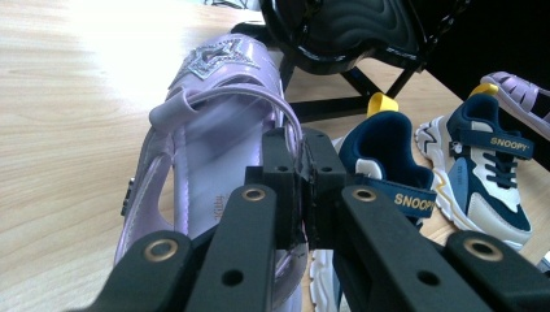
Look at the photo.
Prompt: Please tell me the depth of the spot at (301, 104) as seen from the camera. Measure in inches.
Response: 15.1 inches

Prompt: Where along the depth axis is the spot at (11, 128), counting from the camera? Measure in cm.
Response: 23.3 centimeters

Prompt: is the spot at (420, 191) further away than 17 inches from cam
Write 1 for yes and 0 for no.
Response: 0

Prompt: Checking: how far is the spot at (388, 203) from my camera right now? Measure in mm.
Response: 73 millimeters

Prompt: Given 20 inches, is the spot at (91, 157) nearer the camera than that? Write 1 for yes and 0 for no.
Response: 1

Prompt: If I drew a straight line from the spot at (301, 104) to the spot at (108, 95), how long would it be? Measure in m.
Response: 0.229 meters

